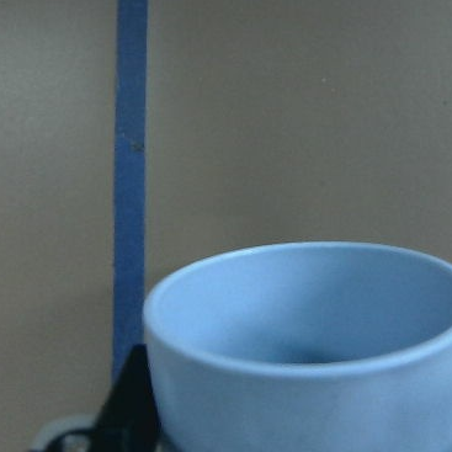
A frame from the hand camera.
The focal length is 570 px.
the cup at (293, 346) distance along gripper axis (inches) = 0.5
